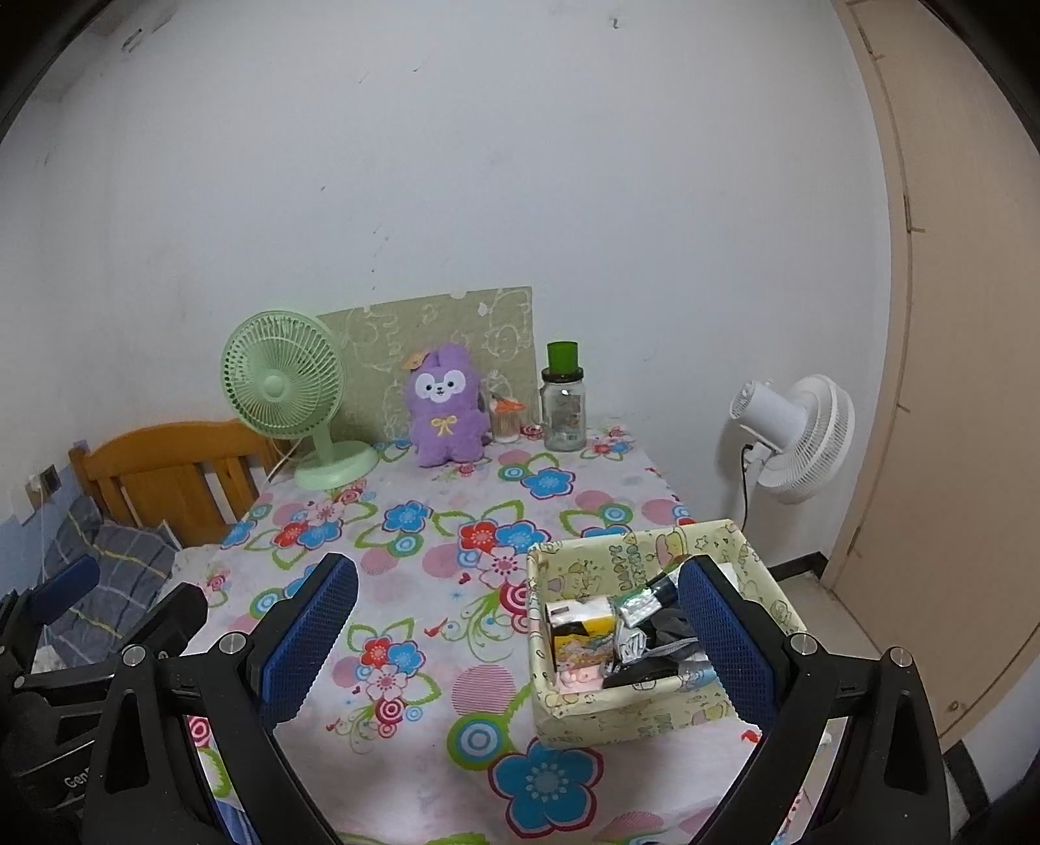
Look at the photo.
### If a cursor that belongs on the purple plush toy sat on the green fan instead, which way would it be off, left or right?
left

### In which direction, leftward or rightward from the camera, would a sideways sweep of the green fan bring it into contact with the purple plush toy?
rightward

